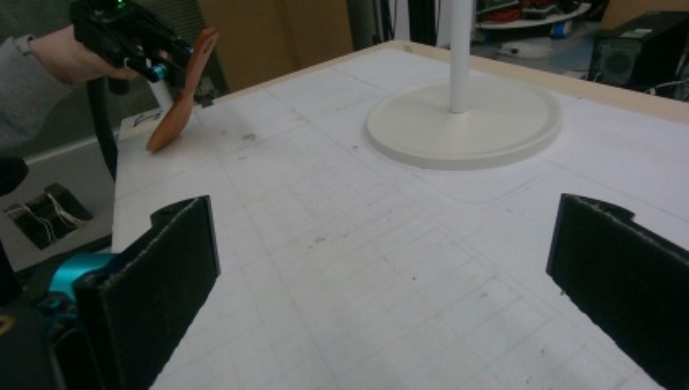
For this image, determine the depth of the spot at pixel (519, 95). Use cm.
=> 39.8 centimeters
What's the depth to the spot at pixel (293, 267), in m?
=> 0.261 meters
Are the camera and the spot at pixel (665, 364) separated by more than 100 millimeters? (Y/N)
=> N
